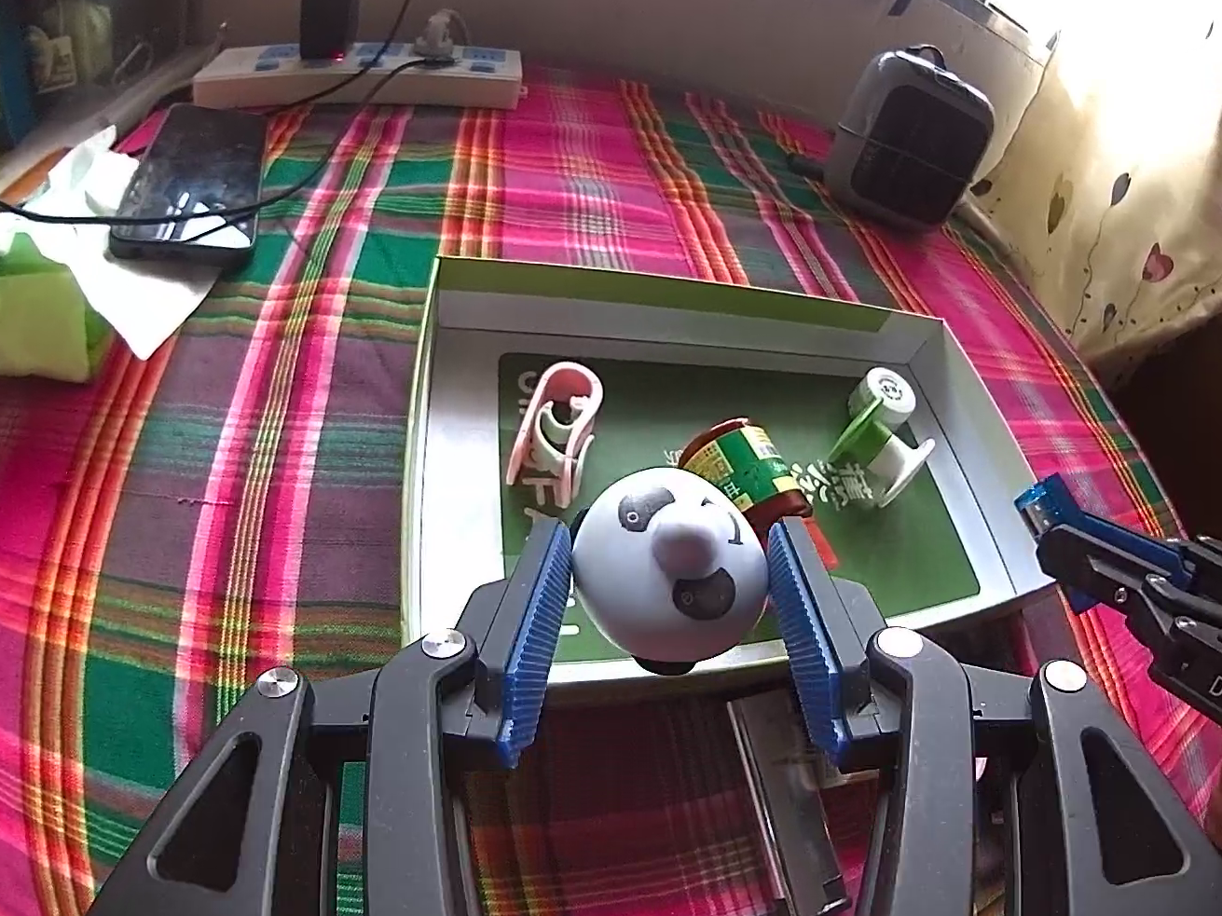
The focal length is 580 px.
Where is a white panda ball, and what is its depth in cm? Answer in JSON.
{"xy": [668, 565], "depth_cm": 10.6}
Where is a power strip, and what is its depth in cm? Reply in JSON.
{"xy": [244, 76], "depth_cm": 27.7}
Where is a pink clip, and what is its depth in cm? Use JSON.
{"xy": [555, 447], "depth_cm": 18.5}
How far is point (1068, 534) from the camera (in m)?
0.156
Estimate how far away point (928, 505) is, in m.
0.232
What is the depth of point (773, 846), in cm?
11.8
